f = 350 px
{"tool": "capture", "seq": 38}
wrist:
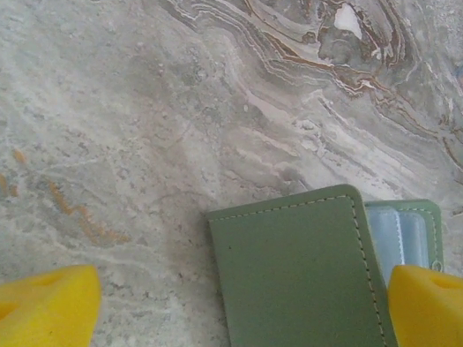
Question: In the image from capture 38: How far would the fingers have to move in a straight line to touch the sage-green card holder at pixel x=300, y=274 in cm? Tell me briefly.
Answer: That's about 2.5 centimeters.

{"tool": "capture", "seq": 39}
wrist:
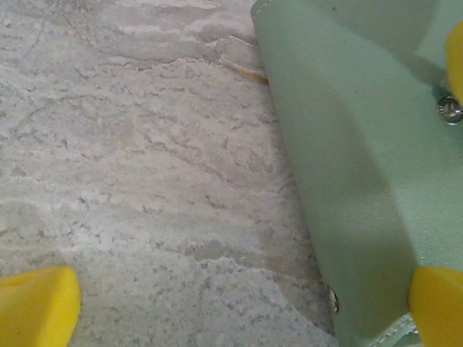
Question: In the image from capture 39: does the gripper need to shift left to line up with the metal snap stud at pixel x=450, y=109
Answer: No

